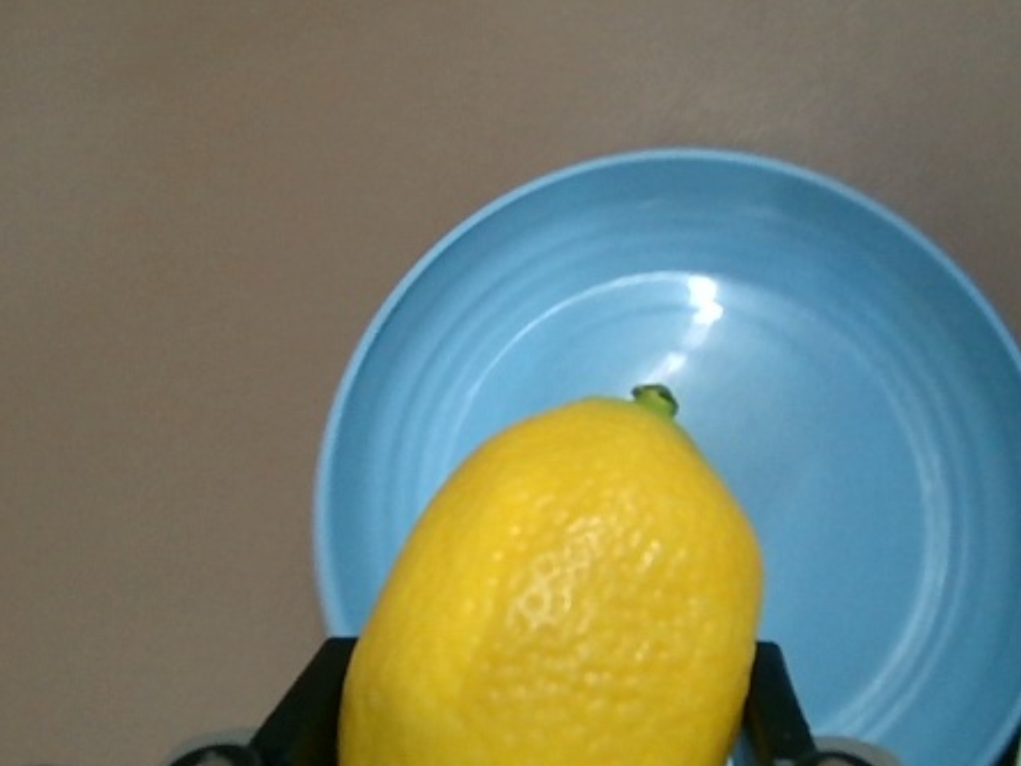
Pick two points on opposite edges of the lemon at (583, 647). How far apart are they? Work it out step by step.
Physical span ≈ 5.8 cm
Edge pixels: (354, 647), (753, 647)
Apparent span = 753 - 354 = 399 px
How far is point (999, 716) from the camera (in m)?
0.223
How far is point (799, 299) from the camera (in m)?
0.267
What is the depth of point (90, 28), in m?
0.296
